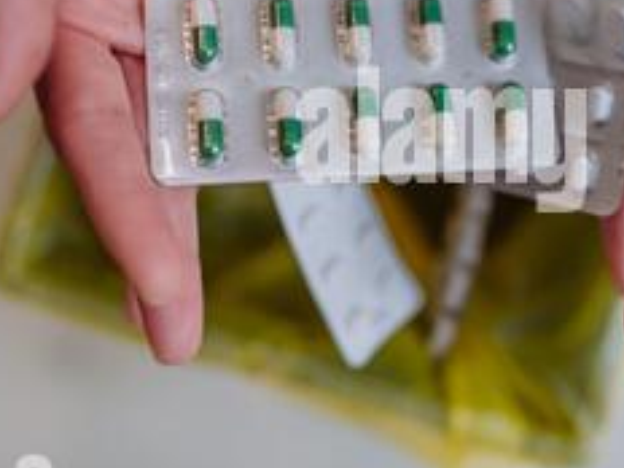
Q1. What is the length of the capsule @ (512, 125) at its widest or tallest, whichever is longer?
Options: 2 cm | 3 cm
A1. 2 cm

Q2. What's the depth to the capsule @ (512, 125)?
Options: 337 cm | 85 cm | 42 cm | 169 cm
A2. 42 cm

